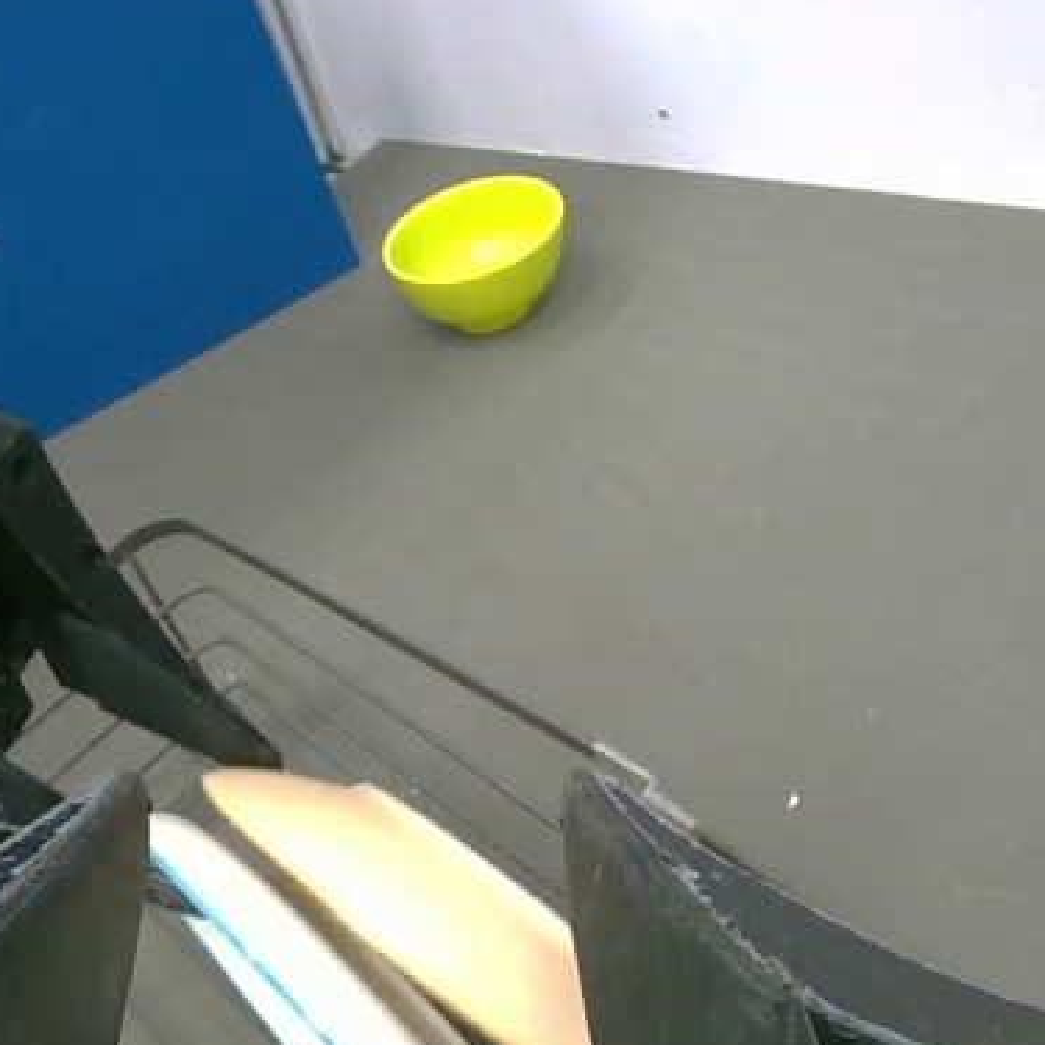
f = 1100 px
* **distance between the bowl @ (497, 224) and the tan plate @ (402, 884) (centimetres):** 56.5
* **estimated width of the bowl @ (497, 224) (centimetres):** 11.0
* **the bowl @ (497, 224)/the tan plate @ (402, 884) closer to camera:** tan plate
